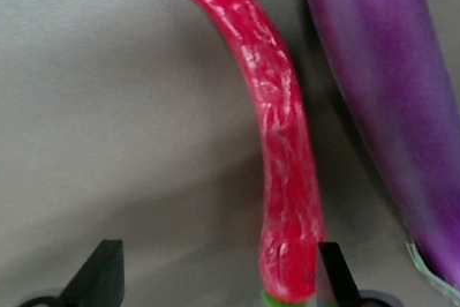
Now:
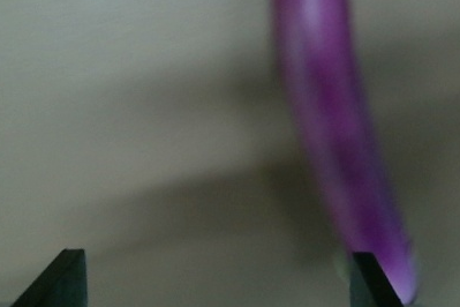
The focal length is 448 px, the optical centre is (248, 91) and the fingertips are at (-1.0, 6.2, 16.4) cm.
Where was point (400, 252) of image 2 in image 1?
out of view
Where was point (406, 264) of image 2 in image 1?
out of view
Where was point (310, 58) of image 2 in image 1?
out of view
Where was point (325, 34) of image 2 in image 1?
out of view
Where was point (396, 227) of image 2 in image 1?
out of view
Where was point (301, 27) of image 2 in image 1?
out of view
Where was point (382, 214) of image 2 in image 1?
out of view
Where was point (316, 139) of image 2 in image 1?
[371, 106]
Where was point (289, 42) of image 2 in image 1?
out of view
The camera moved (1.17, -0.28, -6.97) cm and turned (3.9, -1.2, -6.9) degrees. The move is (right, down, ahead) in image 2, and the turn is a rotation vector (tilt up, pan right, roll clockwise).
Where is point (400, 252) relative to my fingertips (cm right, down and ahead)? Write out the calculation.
In image 1: out of view, so can't triangulate
Estimated depth ≈ 24.8 cm
Right of the camera = (x − centre x) × depth / focal length = (400 − 248) × 24.8 / 448 = 8.4 cm
Down from the camera = (y − centre y) × depth / focal length = (252 − 91) × 24.8 / 448 = 8.9 cm
Offset = (right, down, depth) − fingertips = (8.4, 8.9, 24.8) − (-1.0, 6.2, 16.4) = (9.4, 2.7, 8.4) cm
Between the fingers? no
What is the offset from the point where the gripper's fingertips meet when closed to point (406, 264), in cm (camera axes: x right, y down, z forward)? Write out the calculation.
In image 1: out of view, so can't triangulate
Estimated depth ≈ 25.0 cm
Right of the camera = (x − centre x) × depth / focal length = (406 − 248) × 25.0 / 448 = 8.8 cm
Down from the camera = (y − centre y) × depth / focal length = (264 − 91) × 25.0 / 448 = 9.7 cm
Offset = (right, down, depth) − fingertips = (8.8, 9.7, 25.0) − (-1.0, 6.2, 16.4) = (9.8, 3.5, 8.6) cm
Between the fingers? no
